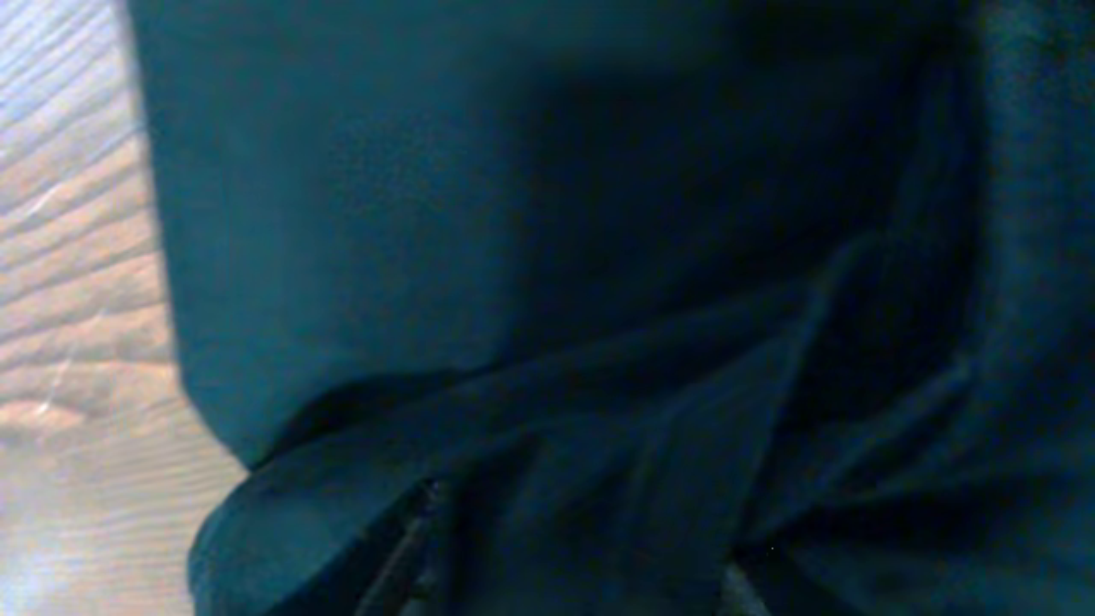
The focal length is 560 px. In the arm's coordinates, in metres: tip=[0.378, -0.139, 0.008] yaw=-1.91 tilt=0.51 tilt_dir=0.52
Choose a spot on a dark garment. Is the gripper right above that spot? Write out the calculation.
Dark garment: pixel (633, 259)
Going straight down, the gripper lands at: (574, 474)
Gap right in the image ≈ 0.010 m
Gap up in the image ≈ 0.042 m
Image right, in the arm's axes = (cos(yaw), sin(yaw)) = (cos(-1.91), sin(-1.91)) = (-0.333, -0.943)
Image up, in the arm's axes = (-sin(yaw), cos(yaw)) = (0.943, -0.333)
Move = gap right × image right + gap up × image up = 0.010 × (-0.333, -0.943) + 0.042 × (0.943, -0.333) = (0.036, -0.023) m
New position = tip + move = (0.378, -0.139) + (0.036, -0.023) = (0.414, -0.162) m
Distance to move = √(0.036² + (-0.023)²) = 0.043 m
Lined up (within 0.02 m)? 0.043 ≥ 0.02, so no
